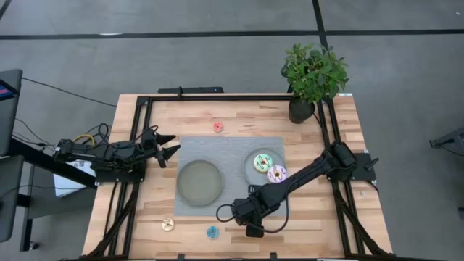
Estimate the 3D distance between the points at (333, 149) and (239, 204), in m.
0.33
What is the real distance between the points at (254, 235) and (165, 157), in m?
0.42
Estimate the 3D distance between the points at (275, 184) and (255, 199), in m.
0.09
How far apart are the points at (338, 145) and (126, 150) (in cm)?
67.8
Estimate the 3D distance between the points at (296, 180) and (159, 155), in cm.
47.7
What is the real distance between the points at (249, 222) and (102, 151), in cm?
59.3
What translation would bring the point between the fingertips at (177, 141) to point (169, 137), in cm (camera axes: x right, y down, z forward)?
-3.8, -1.4, 1.0
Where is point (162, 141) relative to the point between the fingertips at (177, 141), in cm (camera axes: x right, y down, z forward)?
-6.5, 0.4, 1.3
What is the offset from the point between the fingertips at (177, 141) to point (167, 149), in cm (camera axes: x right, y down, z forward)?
-2.6, 3.0, -5.4
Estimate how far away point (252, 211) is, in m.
0.71
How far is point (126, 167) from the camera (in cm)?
90.1
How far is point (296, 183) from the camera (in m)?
0.66
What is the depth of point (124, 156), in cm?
77.3
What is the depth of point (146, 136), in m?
0.83
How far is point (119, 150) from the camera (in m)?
0.77
